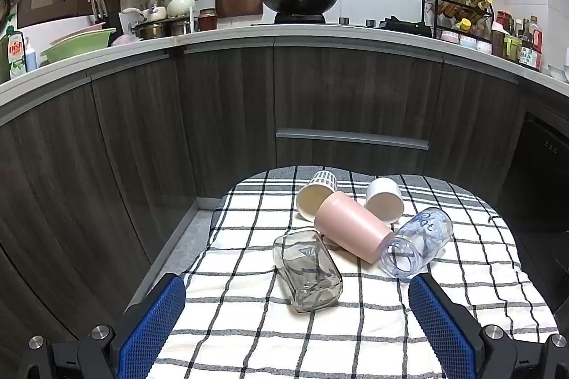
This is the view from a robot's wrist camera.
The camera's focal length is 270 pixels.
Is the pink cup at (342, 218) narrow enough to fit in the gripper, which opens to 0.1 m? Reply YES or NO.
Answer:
YES
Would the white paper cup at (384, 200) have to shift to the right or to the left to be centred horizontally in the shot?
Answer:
left
